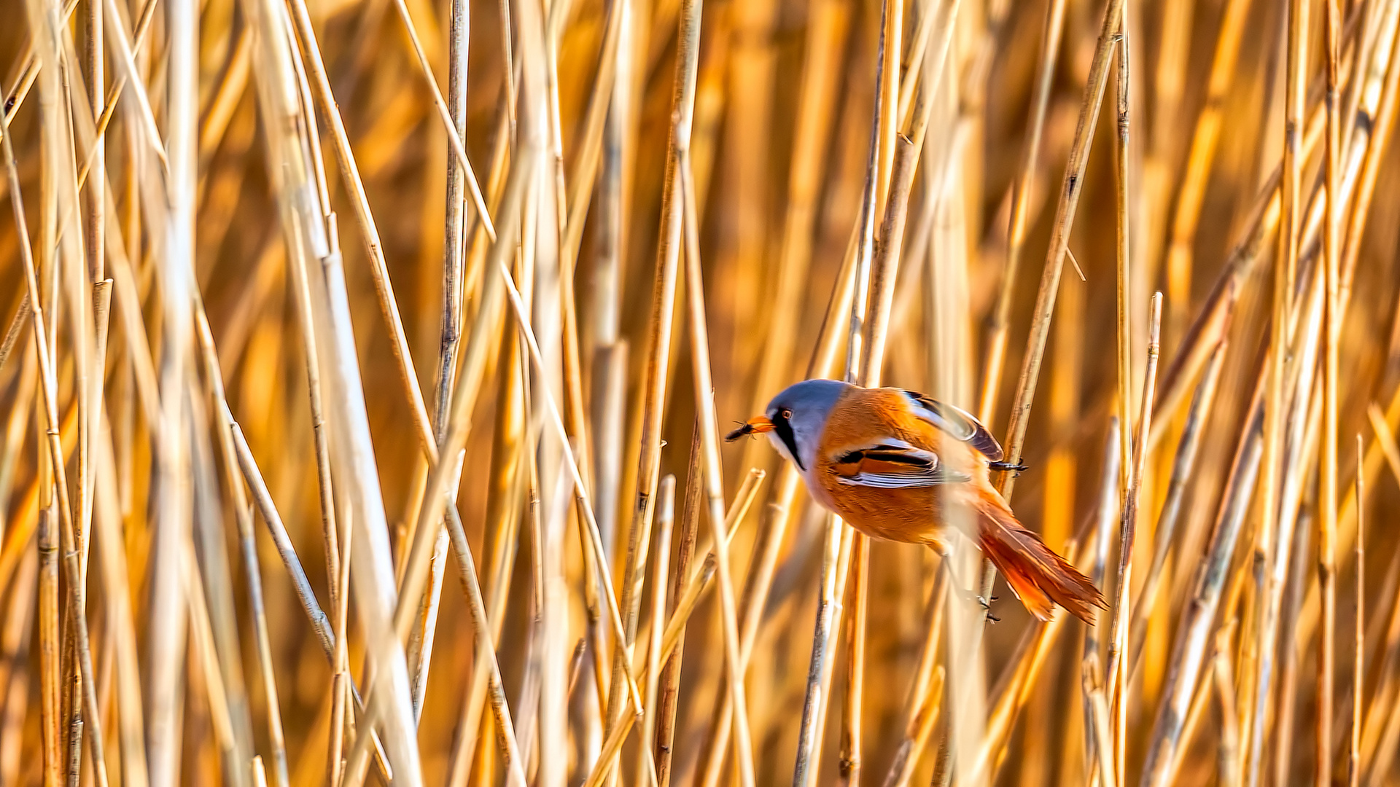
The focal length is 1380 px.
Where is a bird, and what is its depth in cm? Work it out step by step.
Pixel: (916, 481)
Edges: (779, 393), (1106, 607)
Apparent size = √((1106 - 779)² + (607 - 393)²) = 391 px
True size ≈ 12.5 cm
Distance from the camera = focal length · true size / apparent size = 1380 · 12.5 / 391 = 44.1 cm
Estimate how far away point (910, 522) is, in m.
0.44
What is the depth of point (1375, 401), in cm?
57.7
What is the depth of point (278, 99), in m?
0.33
